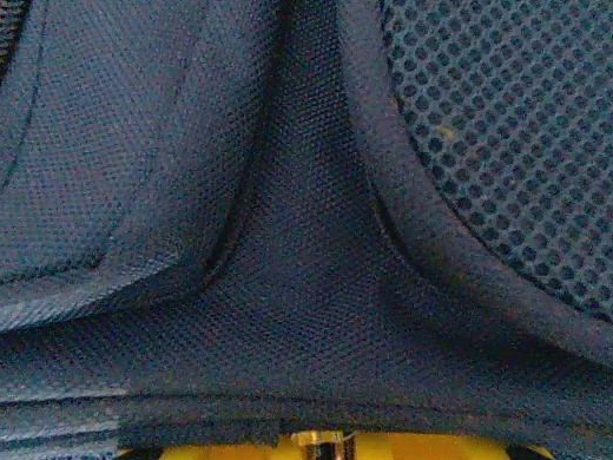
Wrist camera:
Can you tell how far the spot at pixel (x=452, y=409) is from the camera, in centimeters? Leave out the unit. 6.0
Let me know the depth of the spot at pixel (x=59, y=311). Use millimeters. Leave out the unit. 66
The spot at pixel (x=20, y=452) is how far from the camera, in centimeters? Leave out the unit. 6.6
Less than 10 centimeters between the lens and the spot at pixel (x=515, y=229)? yes
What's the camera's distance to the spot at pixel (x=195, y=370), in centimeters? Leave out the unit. 6.3
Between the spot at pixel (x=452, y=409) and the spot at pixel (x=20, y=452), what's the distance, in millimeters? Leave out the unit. 59
